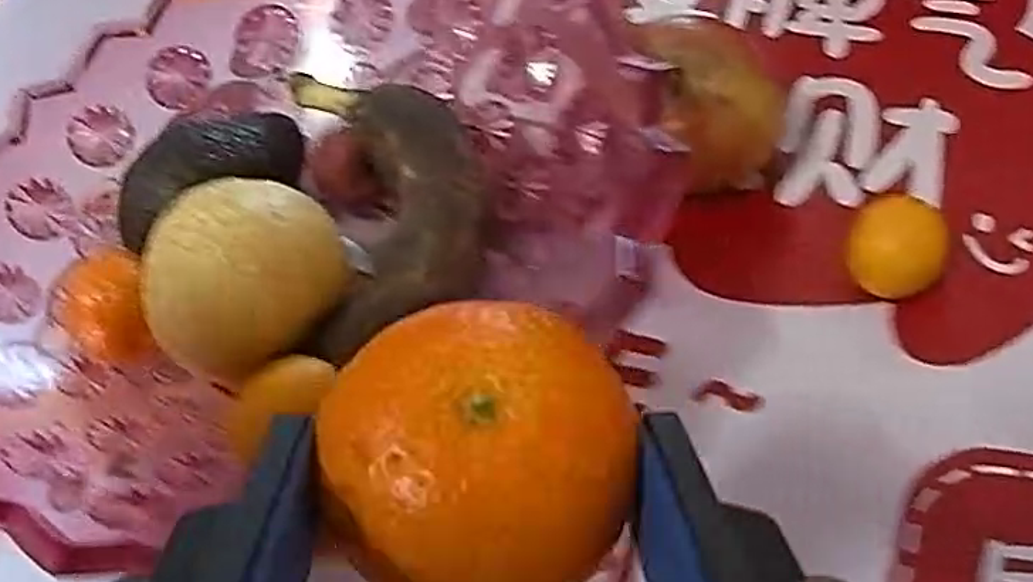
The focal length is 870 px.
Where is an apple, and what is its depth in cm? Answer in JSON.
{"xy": [718, 107], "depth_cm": 27.7}
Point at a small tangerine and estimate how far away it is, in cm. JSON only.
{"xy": [894, 246], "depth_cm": 25.1}
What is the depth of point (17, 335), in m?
0.283
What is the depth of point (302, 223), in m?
0.256
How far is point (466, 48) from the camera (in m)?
0.338
